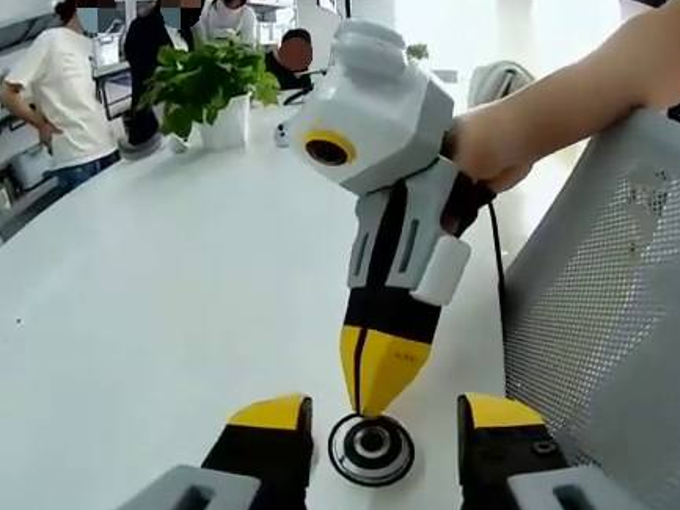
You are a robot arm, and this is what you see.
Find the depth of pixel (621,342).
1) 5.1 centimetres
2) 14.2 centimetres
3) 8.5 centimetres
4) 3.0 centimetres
2
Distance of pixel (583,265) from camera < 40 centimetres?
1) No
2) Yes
2
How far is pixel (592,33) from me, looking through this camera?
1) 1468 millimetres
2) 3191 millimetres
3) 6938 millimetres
2
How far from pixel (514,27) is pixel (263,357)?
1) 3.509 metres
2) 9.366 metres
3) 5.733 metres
3
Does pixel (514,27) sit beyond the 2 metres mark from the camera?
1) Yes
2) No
1
